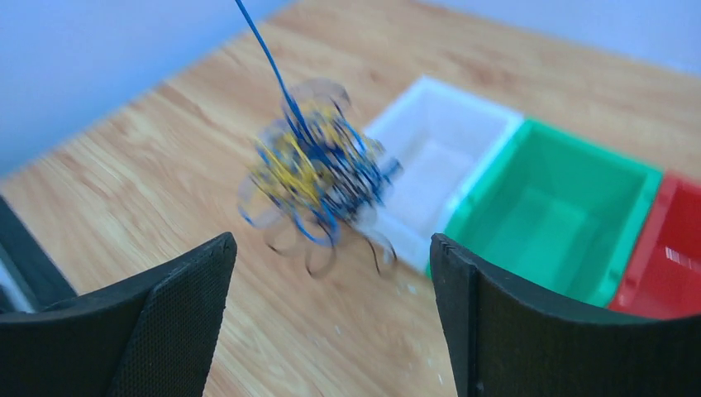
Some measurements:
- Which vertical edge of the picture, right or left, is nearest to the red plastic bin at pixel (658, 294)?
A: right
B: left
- A
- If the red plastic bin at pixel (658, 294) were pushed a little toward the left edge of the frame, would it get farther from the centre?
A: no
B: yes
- A
